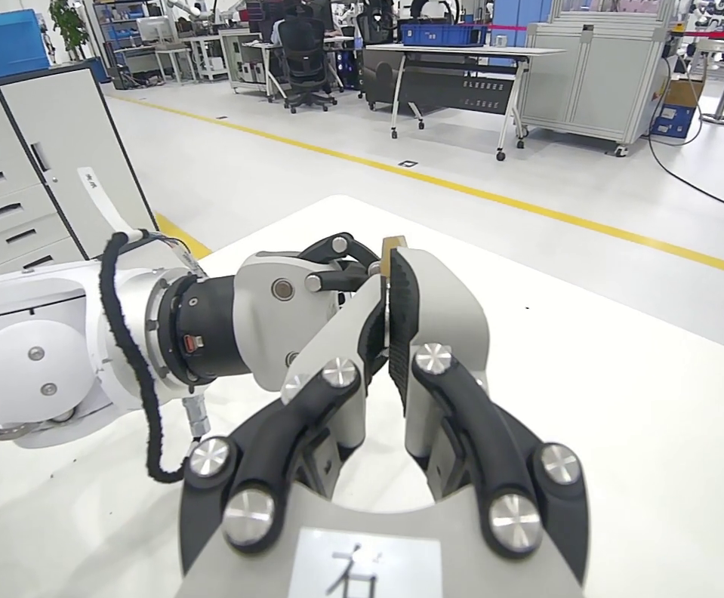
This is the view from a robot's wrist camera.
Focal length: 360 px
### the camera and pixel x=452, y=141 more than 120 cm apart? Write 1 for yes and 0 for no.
1

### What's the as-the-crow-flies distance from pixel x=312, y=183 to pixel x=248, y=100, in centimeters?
320.1 cm

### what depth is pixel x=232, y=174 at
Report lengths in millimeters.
2671 mm

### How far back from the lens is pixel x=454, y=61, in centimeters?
261.2 cm

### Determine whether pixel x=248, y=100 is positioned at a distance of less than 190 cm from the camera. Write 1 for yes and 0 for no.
0

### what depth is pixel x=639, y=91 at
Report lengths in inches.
84.5 in

